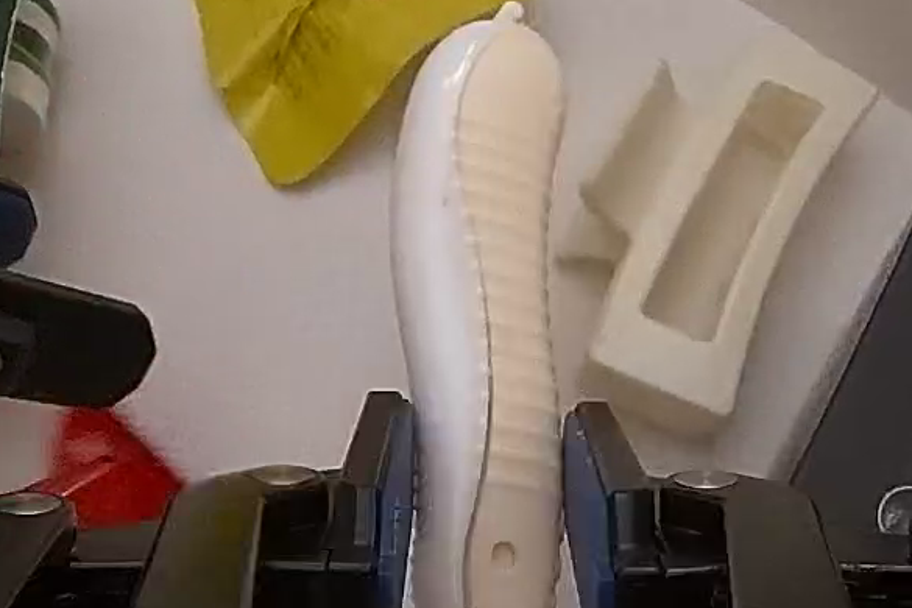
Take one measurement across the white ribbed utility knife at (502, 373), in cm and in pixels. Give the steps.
True size ≈ 1.6 cm
Edge pixels: (408, 373), (556, 374)
Apparent size = √((556 - 408)² + (374 - 373)²) = 148 px
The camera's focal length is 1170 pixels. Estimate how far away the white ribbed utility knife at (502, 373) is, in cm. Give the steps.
Depth = focal length × true size / apparent size = 1170 × 1.6 / 148 = 12.6 cm
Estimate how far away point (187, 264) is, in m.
0.259
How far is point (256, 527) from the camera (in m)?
0.085
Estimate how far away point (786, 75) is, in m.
0.245
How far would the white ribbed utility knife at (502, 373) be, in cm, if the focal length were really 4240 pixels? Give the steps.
Depth = focal length × true size / apparent size = 4240 × 1.6 / 148 = 45.8 cm
